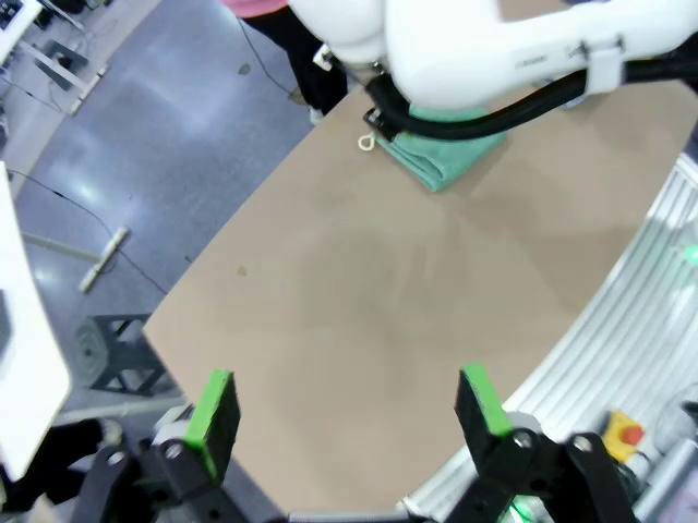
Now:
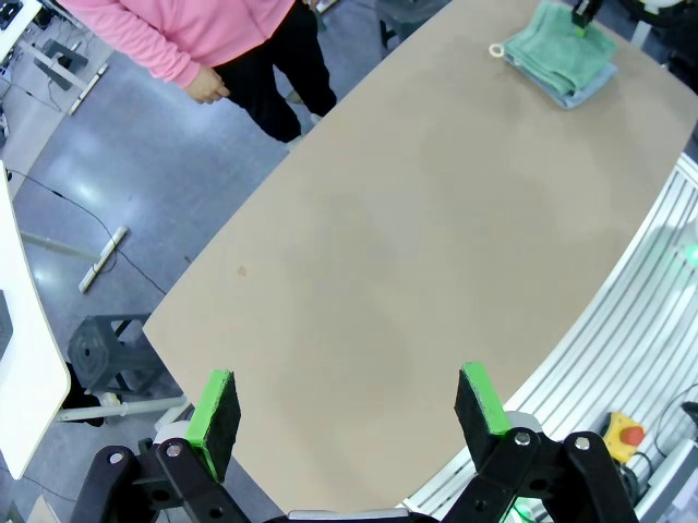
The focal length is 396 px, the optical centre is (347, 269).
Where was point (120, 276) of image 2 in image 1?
[121, 276]
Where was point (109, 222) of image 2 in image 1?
[110, 222]
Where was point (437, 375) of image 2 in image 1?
[437, 374]
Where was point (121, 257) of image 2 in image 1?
[122, 257]
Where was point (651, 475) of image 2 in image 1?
[650, 474]
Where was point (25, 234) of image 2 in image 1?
[26, 235]
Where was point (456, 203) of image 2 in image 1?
[455, 203]
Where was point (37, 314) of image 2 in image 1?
[38, 314]
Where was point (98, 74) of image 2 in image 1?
[99, 75]
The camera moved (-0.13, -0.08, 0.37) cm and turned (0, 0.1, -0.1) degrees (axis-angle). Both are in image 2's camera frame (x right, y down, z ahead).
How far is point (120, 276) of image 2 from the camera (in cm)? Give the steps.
In image 1: (121, 276)
Lens distortion: too large to triangulate
Depth ~ 195.4 cm
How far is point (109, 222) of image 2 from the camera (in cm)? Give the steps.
In image 1: (110, 222)
Lens distortion: too large to triangulate
Depth ~ 206.2 cm
